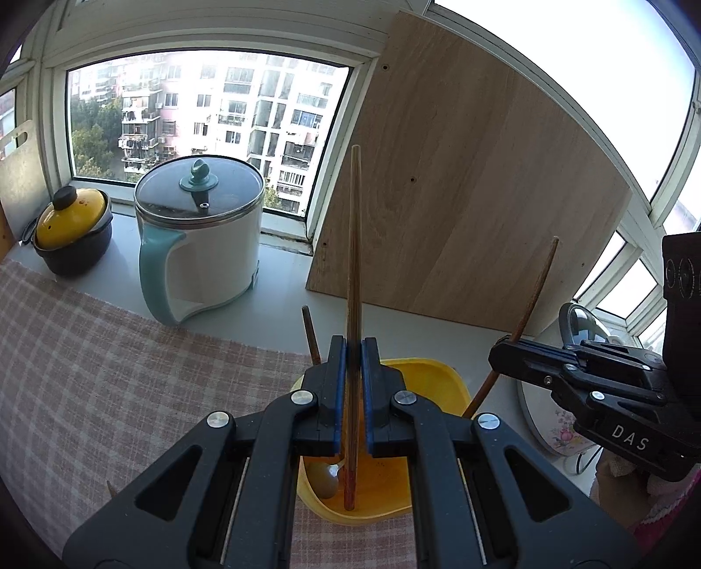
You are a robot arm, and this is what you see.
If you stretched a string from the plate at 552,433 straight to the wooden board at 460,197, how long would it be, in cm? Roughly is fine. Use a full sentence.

The distance of the plate at 552,433 from the wooden board at 460,197 is about 39 centimetres.

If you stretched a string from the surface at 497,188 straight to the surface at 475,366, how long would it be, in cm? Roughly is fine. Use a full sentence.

The distance of the surface at 497,188 from the surface at 475,366 is about 29 centimetres.

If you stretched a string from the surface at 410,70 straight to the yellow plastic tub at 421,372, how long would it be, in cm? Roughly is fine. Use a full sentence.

The distance of the surface at 410,70 from the yellow plastic tub at 421,372 is about 32 centimetres.

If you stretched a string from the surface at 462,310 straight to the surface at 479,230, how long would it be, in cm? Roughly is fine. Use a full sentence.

The distance of the surface at 462,310 from the surface at 479,230 is about 16 centimetres.

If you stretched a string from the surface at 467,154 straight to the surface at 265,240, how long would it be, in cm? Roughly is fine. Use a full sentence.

The distance of the surface at 467,154 from the surface at 265,240 is about 35 centimetres.

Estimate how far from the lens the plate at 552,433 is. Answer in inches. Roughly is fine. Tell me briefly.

The depth of the plate at 552,433 is 11 inches.

